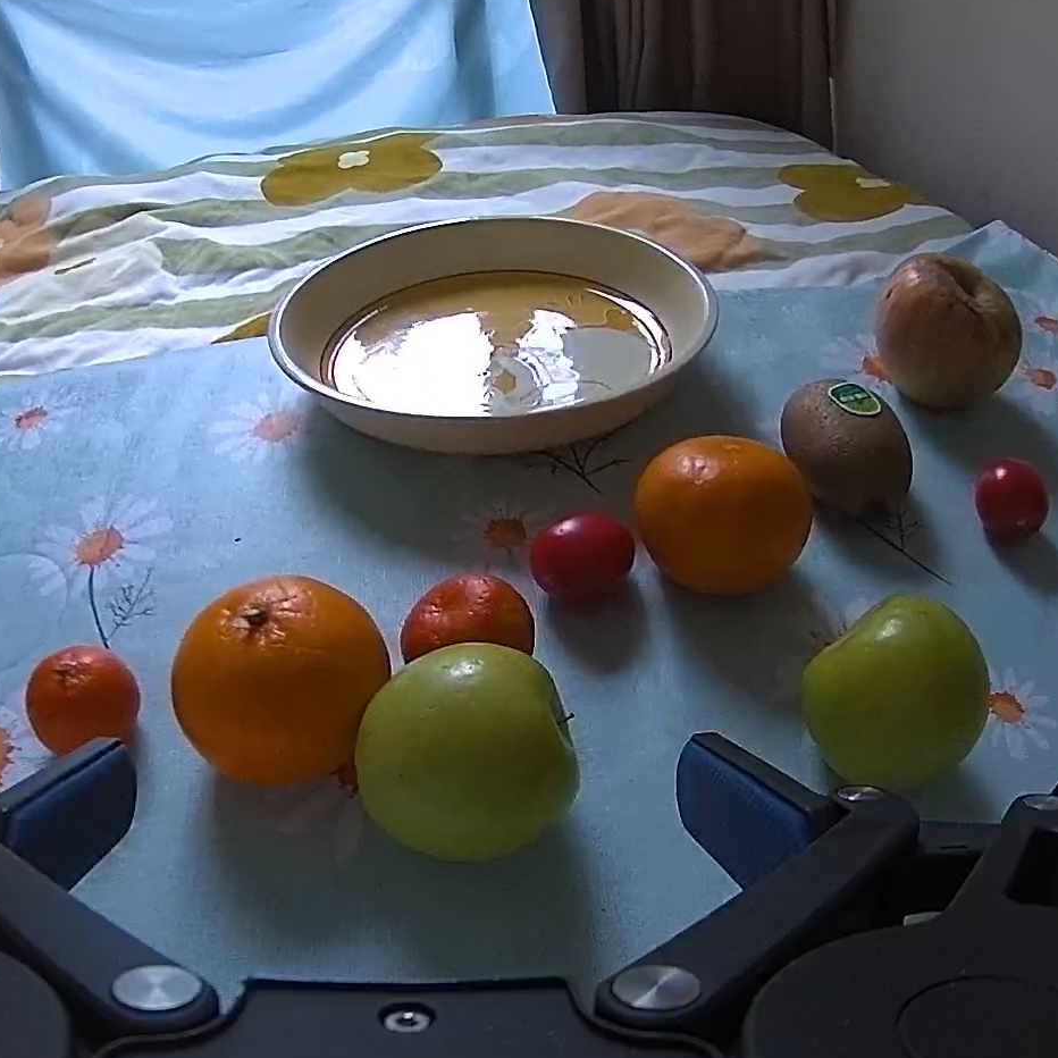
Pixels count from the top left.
Q: Viewing this image upside down (turned, not mirrored), which side of the large orange at pixel x=279, y=676 is the green apple on, left or right?
A: Left.
Q: If an outpainting tool extended the scene outward past the large orange at pixel x=279, y=676, away from the green apple, which border would grow, right or left?
A: Left.
